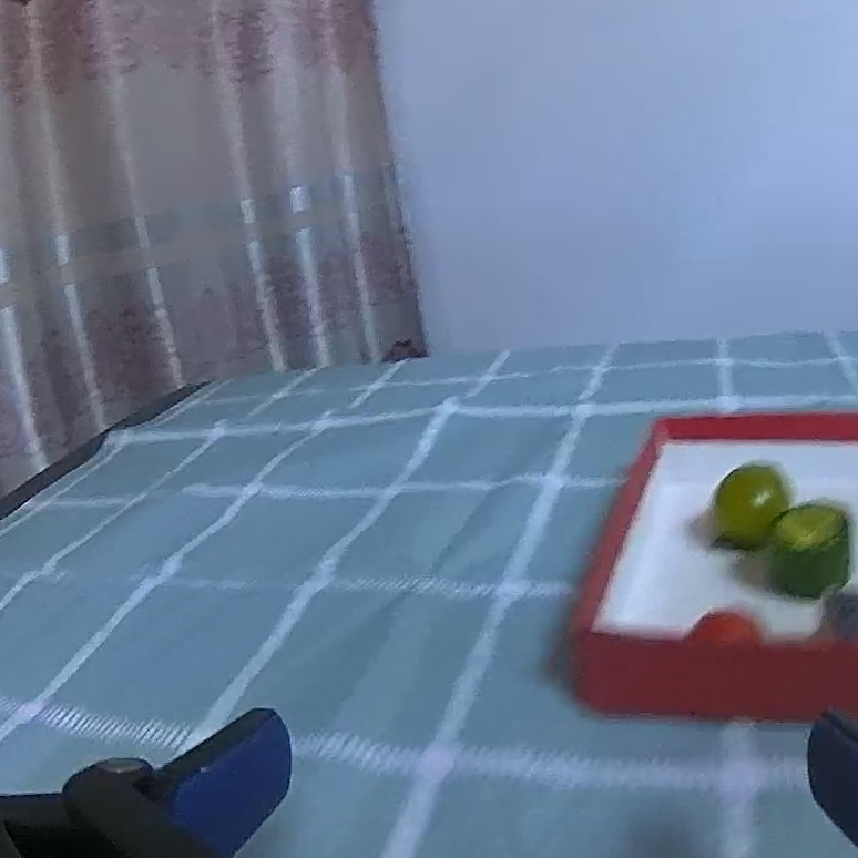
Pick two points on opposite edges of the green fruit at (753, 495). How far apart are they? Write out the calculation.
Physical size ≈ 3.7 cm
Opposite edges: (719, 543), (774, 467)
Apparent size = sqrt((774 - 719)^2 + (543 - 467)^2) = 94 px
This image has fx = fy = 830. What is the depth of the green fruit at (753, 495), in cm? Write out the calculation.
Depth = focal length * physical size / apparent size = 830 * 3.7 / 94 = 32.7 cm
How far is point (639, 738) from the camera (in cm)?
23.9
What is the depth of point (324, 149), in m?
1.188
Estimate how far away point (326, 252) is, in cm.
123.2
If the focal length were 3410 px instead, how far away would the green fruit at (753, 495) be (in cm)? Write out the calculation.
Depth = focal length * physical size / apparent size = 3410 * 3.7 / 94 = 134.2 cm
